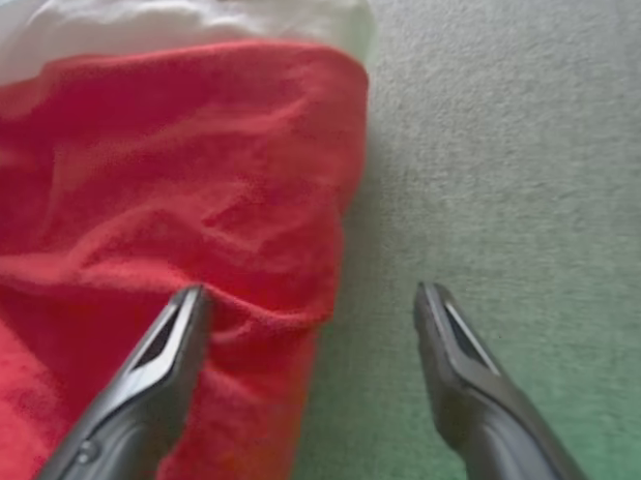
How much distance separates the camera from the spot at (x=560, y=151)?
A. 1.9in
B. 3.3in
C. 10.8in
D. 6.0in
D.
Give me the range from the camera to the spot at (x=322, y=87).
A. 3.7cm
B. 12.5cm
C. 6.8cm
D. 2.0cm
B.
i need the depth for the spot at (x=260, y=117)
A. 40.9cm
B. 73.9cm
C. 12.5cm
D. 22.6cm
C.
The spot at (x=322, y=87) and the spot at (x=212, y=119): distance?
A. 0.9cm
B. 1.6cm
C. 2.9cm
C.
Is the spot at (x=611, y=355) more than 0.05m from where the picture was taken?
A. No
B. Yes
B.
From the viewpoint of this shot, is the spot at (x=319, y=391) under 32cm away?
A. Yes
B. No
A.
